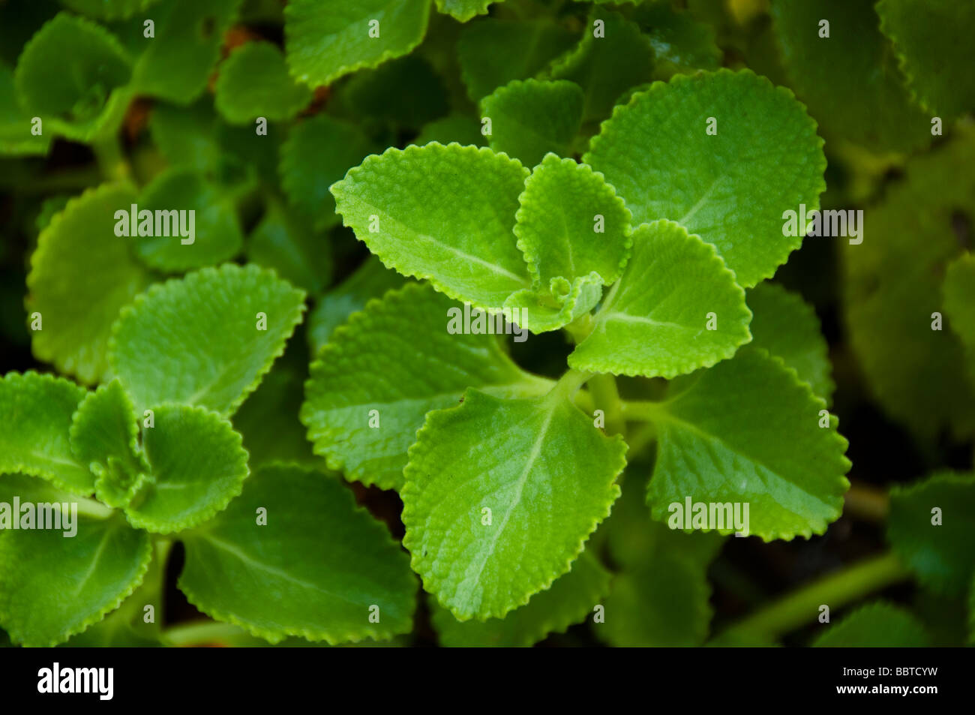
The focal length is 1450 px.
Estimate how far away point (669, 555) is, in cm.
37.9
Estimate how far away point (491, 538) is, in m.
0.299
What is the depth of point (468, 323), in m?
0.335
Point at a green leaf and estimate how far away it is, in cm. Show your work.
Pixel: (397, 382)
Edges: (311, 440), (487, 334)
Span in the image = √((487 − 311)² + (440 − 334)²) = 205 px
Physical span ≈ 4.7 cm
Depth = focal length × physical span / span in the image = 1450 × 4.7 / 205 = 33.2 cm
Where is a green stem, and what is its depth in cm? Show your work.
Pixel: (821, 596)
Edges: (725, 631), (899, 563)
Span in the image = √((899 − 725)² + (631 − 563)²) = 187 px
Physical span ≈ 5.1 cm
Depth = focal length × physical span / span in the image = 1450 × 5.1 / 187 = 39.5 cm
